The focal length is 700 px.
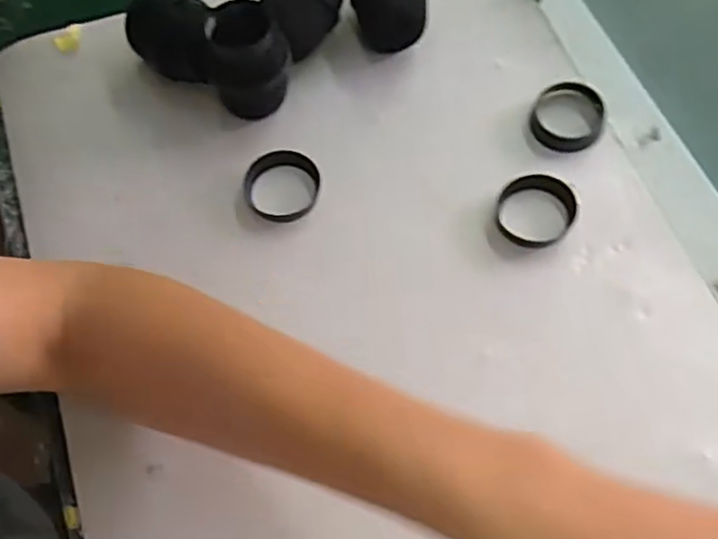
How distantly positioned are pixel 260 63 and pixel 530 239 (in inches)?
6.96

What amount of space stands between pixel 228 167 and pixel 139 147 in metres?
0.065

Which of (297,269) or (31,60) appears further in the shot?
(31,60)

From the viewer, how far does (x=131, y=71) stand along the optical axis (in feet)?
1.527

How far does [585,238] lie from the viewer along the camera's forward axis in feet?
1.277

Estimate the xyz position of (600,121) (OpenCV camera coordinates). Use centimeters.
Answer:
(14.1, -8.6, 42.3)

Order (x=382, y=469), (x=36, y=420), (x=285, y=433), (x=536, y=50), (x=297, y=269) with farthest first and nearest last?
(x=36, y=420) > (x=536, y=50) > (x=297, y=269) > (x=285, y=433) > (x=382, y=469)

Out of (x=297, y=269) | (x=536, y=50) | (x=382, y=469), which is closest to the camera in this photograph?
(x=382, y=469)

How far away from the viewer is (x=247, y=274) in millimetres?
397

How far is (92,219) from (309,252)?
0.134 meters

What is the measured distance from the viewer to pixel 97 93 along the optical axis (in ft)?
1.529

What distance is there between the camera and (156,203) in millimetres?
424

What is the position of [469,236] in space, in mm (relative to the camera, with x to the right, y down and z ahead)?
(62, -18, 399)

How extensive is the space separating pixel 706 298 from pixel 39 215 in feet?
1.257

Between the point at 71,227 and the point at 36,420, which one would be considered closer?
the point at 71,227

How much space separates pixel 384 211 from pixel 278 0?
0.141 metres

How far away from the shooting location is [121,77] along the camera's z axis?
46.7 cm

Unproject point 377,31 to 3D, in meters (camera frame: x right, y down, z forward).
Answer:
(0.011, -0.148, 0.456)

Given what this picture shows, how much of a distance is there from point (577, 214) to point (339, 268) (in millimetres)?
135

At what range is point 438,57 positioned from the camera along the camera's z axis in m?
0.457

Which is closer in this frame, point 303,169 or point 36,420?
point 303,169

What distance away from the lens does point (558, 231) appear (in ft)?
1.284

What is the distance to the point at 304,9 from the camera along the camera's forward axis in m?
0.439
